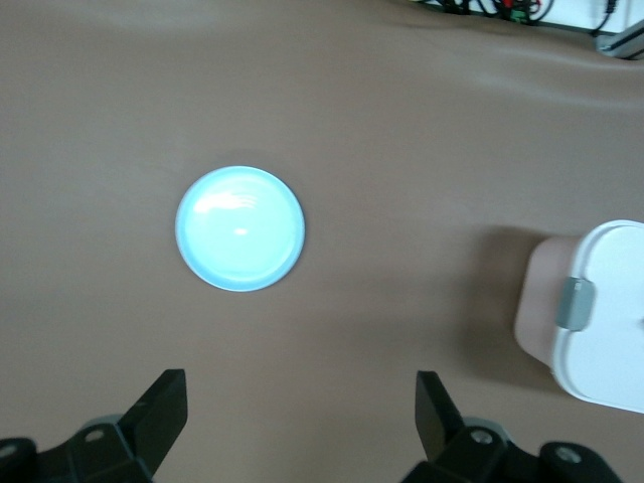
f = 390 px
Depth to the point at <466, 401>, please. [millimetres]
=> 641 millimetres
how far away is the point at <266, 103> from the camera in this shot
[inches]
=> 23.2 inches
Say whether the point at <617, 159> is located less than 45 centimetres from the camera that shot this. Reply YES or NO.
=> NO
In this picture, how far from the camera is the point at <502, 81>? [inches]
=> 24.6 inches
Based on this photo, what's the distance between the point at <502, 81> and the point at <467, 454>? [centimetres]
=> 66.4 centimetres
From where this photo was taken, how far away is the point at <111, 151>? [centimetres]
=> 57.2 centimetres
